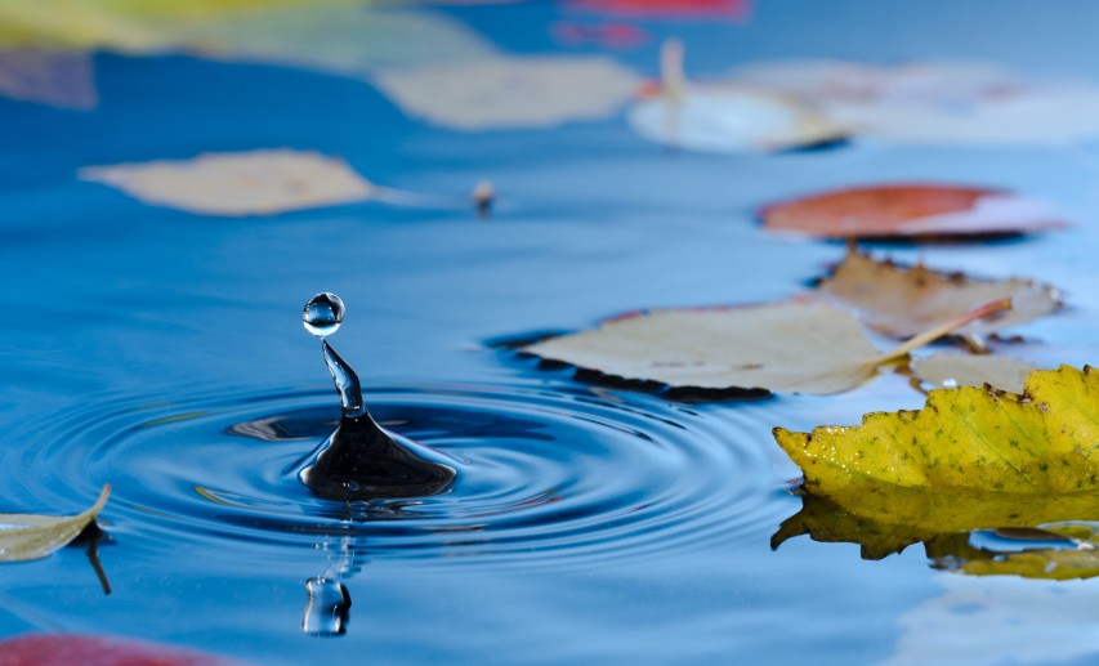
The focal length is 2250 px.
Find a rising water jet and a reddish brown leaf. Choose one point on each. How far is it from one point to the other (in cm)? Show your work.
Rising water jet: pixel (362, 437), depth ~ 24.2 cm
Reddish brown leaf: pixel (910, 211), depth ~ 37.4 cm
Gap in the image plane ~ 8.6 cm
Depth gap = 37.4 - 24.2 = 13.2 cm
Total distance = sqrt(gap in the image plane**2 + depth gap**2) = sqrt(8.6**2 + 13.2**2) = 15.8 cm
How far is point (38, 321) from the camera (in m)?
0.308
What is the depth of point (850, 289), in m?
0.321
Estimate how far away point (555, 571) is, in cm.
22.4
